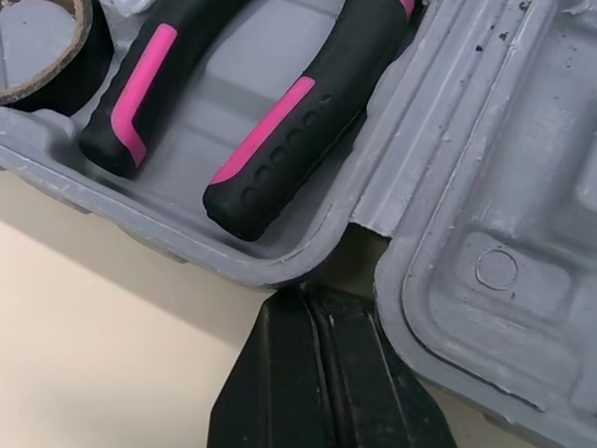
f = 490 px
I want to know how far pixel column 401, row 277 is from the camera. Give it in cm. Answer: 7.7
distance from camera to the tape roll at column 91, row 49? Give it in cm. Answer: 11.2
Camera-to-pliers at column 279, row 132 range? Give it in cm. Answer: 9.2
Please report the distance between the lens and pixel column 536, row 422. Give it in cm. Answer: 7.3
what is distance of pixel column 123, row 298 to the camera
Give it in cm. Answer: 10.3
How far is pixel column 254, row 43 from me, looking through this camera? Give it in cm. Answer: 11.3
